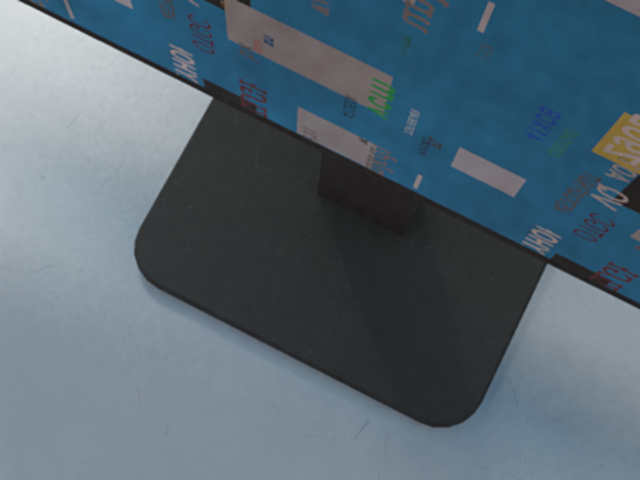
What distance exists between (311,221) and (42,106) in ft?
0.579

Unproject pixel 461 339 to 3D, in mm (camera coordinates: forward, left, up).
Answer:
(669, -81, -57)

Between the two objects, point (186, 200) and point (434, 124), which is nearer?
point (434, 124)

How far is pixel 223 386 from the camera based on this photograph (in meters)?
0.669

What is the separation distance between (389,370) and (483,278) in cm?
7.7

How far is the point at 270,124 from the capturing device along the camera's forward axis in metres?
0.571

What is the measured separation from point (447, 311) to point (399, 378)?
48 mm

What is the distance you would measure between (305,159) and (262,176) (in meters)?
0.027

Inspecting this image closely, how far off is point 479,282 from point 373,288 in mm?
61

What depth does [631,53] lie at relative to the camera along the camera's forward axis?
340 mm

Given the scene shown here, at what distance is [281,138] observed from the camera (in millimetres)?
693

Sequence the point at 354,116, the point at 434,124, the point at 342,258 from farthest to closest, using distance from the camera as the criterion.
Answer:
the point at 342,258 > the point at 354,116 > the point at 434,124

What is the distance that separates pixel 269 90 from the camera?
52.4cm

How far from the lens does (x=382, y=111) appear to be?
48.0 centimetres

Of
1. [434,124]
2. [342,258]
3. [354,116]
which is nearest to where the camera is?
[434,124]

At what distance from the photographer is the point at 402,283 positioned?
2.217ft

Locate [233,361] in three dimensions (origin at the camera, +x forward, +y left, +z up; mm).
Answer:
(672, 49, -69)

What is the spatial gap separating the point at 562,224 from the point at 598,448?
216 millimetres

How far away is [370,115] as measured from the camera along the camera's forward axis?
49.1 cm

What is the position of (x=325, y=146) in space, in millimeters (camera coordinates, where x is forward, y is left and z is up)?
(560, -3, 45)

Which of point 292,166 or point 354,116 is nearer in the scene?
point 354,116

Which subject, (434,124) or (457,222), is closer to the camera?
(434,124)

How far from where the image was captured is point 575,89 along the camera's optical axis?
37.9cm
